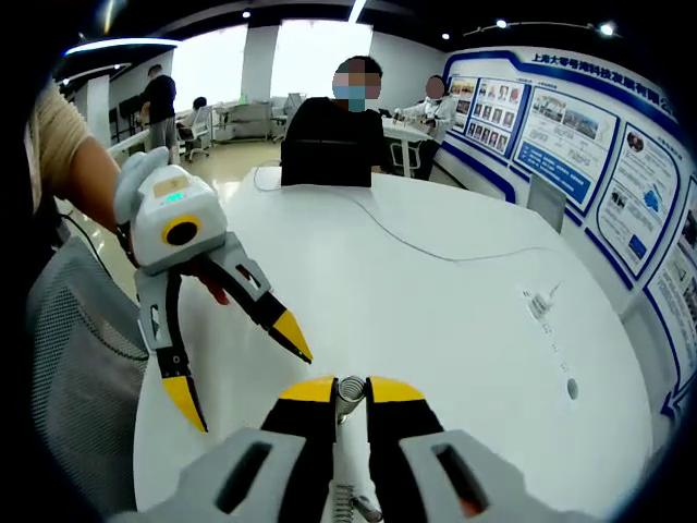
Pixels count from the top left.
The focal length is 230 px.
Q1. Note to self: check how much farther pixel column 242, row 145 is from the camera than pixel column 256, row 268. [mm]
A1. 3237

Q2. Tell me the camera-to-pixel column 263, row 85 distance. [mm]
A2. 2861

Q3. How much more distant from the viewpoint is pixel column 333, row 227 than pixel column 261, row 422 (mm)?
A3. 241

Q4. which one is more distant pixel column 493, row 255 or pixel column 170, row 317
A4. pixel column 493, row 255

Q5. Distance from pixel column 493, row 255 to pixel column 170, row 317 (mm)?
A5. 536

